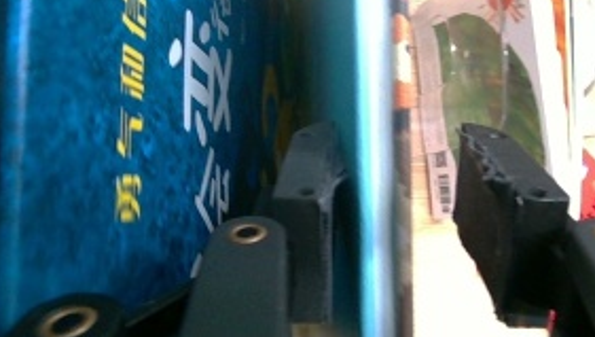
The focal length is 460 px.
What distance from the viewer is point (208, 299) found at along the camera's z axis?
0.203ft

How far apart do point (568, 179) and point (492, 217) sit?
0.696 ft

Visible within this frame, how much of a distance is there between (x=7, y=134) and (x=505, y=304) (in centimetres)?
8.7

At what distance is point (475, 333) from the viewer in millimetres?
384

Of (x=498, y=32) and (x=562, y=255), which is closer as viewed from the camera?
(x=562, y=255)

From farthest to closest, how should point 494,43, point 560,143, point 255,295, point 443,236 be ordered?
point 443,236
point 494,43
point 560,143
point 255,295

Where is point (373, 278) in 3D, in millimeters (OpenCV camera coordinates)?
(14, 20, 81)

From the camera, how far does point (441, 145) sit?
35.3 cm

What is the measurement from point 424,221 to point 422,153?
0.187 ft

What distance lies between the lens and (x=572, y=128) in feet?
0.869

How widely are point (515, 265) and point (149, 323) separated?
6.2cm

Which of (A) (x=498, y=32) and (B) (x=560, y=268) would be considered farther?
(A) (x=498, y=32)

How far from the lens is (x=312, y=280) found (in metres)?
0.082

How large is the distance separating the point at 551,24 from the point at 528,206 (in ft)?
0.767

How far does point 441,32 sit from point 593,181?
244 mm

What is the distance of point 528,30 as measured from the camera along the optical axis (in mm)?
254

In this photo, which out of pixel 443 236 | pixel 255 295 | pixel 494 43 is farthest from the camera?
pixel 443 236

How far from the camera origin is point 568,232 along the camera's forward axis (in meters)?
0.074

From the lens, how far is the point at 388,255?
81mm

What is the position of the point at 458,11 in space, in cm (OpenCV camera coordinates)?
(11.7, -11.4, 31.8)

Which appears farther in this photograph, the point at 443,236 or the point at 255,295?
the point at 443,236

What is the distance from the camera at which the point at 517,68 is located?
10.49 inches

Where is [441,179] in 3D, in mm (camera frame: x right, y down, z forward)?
(116, 9, 359)
